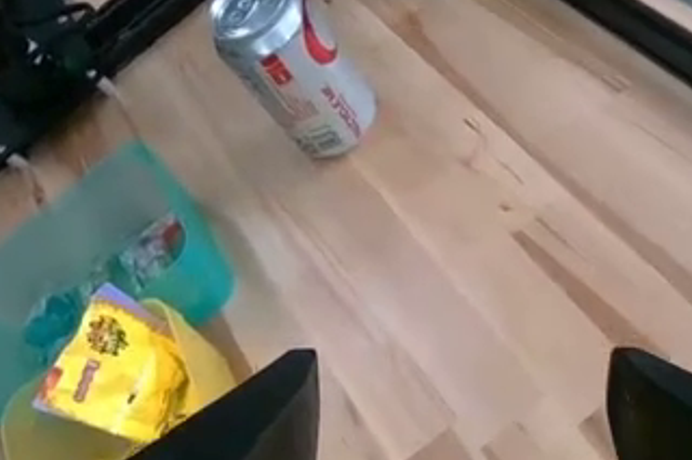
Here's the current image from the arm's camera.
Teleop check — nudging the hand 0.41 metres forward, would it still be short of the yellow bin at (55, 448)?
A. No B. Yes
A. No
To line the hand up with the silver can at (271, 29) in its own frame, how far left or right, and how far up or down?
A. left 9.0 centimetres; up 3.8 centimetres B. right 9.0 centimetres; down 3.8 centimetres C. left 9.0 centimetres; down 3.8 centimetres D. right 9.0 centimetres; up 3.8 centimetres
A. left 9.0 centimetres; up 3.8 centimetres
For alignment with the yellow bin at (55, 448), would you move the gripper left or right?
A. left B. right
A. left
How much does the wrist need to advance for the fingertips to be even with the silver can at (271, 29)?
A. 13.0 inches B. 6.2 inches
A. 13.0 inches
